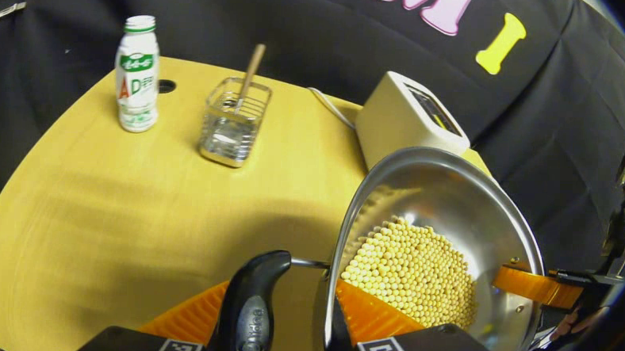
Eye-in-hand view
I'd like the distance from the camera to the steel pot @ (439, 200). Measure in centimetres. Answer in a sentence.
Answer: Measured from the camera, the steel pot @ (439, 200) is 23.1 cm away.
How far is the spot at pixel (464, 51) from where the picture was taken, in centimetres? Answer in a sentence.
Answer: The distance from the camera to the spot at pixel (464, 51) is 59.3 cm.
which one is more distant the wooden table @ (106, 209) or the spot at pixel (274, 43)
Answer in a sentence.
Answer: For the wooden table @ (106, 209) versus the spot at pixel (274, 43), the deeper object is the spot at pixel (274, 43).
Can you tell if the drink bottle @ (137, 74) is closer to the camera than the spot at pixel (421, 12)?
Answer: yes
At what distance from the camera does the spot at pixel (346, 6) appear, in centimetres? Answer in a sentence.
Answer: The spot at pixel (346, 6) appears at a camera distance of 49.1 cm.
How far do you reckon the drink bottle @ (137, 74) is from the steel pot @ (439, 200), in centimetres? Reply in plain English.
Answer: Straight-line distance, the drink bottle @ (137, 74) to the steel pot @ (439, 200): 39.8 cm.
